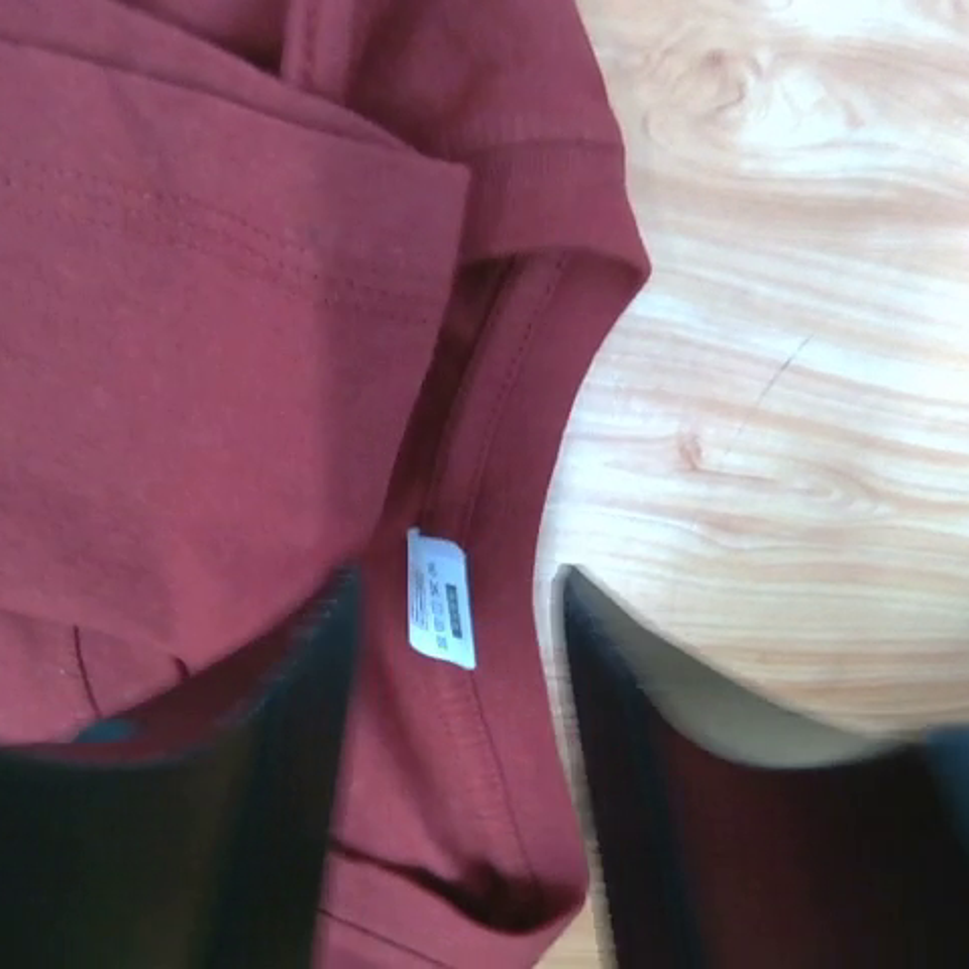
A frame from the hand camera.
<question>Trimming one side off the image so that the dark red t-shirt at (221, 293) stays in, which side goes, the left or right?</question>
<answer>right</answer>
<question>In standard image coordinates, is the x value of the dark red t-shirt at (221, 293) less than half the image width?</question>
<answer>yes</answer>
